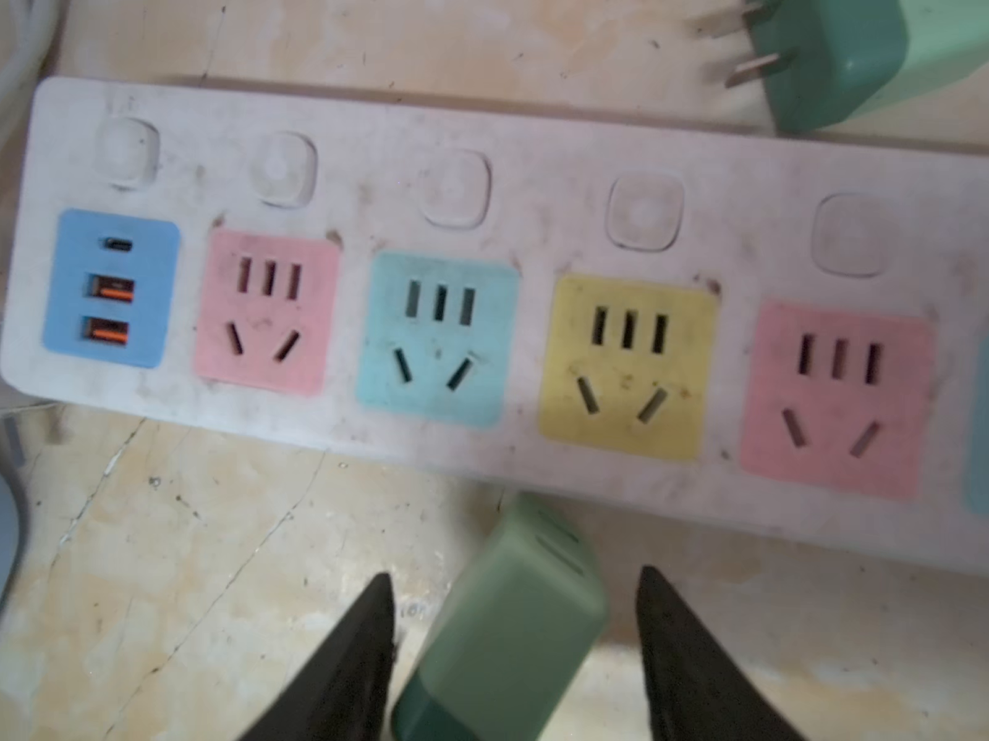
If the box drawn around the teal plug near (x=852, y=57) is expanded until it covers the power strip near (x=695, y=325) too, which vertical edge of the box stays where it was, the right or left one?
=> Right.
If a person looks straight into the lens, is the power strip near (x=695, y=325) on their right side relative to the teal plug near (x=852, y=57)?
=> Yes.
